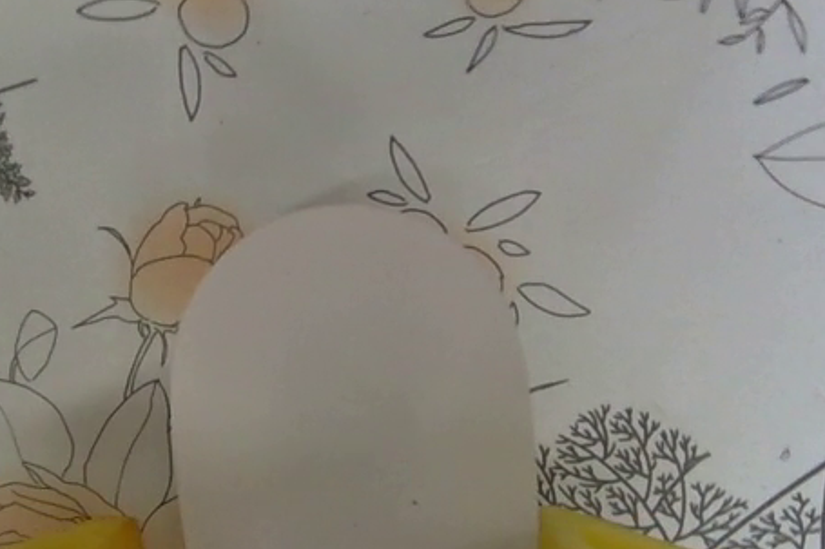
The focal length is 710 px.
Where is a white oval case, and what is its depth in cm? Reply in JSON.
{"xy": [347, 415], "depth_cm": 7.8}
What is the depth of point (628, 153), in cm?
9.9
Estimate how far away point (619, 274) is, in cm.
10.0
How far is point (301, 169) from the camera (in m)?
0.10
